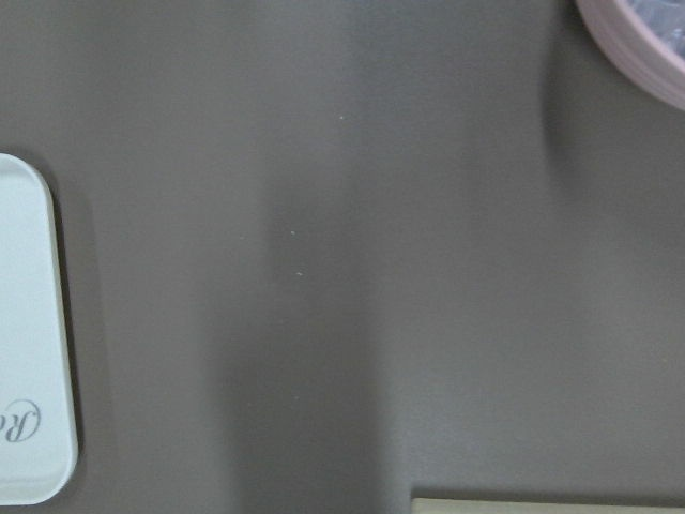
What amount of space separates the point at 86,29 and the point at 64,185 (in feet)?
0.332

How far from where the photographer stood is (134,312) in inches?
12.41

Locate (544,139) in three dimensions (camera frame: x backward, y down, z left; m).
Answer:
(-0.281, -0.066, -0.114)

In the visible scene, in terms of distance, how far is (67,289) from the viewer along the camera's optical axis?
12.63 inches

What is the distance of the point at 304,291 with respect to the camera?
11.83 inches

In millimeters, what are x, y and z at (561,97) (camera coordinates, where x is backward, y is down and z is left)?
(-280, -89, -123)

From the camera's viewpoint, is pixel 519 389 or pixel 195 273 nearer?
pixel 519 389

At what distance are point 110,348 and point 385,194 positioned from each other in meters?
0.201

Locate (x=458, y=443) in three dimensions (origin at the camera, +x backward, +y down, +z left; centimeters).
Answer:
(-29.0, 11.0, -6.7)

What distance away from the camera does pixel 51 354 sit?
12.65 inches

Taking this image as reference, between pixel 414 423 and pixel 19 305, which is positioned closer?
pixel 414 423

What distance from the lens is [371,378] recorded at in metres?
0.296

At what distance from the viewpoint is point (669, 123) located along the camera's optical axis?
0.893 ft

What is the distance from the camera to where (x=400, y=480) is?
0.294 meters

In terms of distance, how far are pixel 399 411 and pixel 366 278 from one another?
3.20 inches

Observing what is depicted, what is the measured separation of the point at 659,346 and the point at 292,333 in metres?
0.209

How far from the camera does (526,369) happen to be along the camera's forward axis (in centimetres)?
28.4

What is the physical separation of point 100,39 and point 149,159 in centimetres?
8.4

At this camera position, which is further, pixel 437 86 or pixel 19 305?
pixel 19 305

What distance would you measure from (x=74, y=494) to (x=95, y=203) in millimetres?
190

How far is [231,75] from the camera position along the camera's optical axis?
30.4 cm
